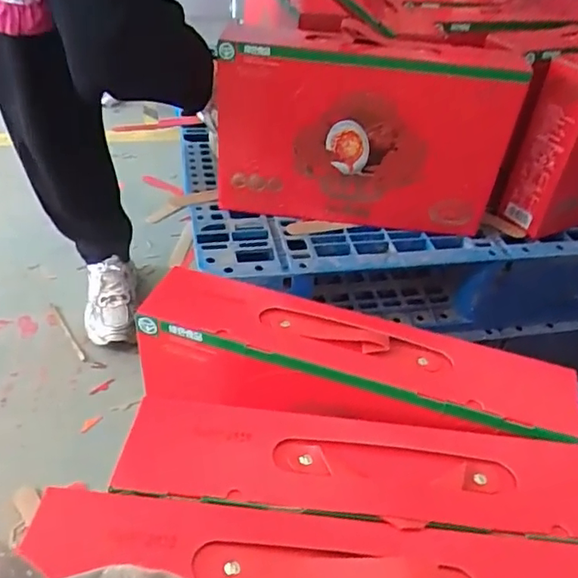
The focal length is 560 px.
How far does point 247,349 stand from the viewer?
0.524m

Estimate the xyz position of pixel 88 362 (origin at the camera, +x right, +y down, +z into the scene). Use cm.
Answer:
(-37.8, 13.7, 105.1)

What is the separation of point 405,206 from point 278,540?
0.608m

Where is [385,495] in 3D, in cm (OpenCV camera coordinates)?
(7.1, 15.3, 41.4)

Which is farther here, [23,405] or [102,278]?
[102,278]

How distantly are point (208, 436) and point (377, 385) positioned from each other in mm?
161

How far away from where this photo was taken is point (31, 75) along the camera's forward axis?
2.819ft

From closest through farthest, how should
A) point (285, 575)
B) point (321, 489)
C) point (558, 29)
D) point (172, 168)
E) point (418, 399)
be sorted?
point (285, 575) < point (321, 489) < point (418, 399) < point (558, 29) < point (172, 168)

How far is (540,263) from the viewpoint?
87.0cm

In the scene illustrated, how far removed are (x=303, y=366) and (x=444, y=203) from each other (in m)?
0.466

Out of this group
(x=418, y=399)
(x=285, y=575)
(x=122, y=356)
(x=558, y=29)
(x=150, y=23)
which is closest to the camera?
(x=285, y=575)

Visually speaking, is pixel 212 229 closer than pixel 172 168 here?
Yes

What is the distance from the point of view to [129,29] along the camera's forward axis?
78.5 centimetres

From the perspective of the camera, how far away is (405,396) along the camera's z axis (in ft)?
1.642

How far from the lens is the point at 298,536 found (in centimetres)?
38.9

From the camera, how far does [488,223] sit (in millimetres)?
898

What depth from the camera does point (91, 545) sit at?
37.0 centimetres

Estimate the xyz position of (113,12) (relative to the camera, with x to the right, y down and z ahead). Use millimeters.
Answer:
(-239, -376, 759)

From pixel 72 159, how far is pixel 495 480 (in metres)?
0.931

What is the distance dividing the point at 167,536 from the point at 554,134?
2.426 ft

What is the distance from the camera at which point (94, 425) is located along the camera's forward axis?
36.68 inches

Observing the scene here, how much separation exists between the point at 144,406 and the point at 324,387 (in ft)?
0.565

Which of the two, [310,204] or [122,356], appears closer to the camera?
[310,204]
